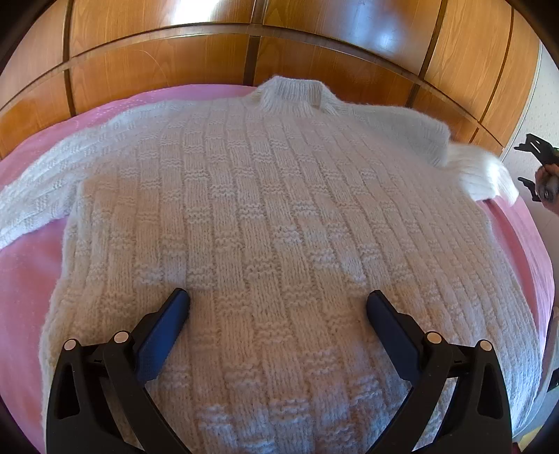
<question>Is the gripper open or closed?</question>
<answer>The gripper is open.</answer>
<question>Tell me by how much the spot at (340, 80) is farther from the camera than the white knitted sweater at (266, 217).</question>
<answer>20.9 cm.</answer>
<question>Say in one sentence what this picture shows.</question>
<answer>A pale ribbed knit garment is spread out on a pink surface beneath a robot gripper, with wooden panels behind it.</answer>
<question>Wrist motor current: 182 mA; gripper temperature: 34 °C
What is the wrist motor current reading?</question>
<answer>It reads 182 mA.</answer>
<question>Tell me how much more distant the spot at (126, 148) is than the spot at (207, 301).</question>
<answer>5.6 cm.</answer>
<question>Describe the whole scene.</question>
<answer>A light greyish-beige knitted garment lies spread over a pink surface, with sleeve-like parts reaching out to the left and right. Two black gripper fingers with blue parts come in from the bottom of the view. Brown wooden panels run along the back, and part of a dark mechanical device shows at the right edge.</answer>
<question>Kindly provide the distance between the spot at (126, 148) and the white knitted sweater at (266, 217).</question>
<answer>15.5 cm.</answer>
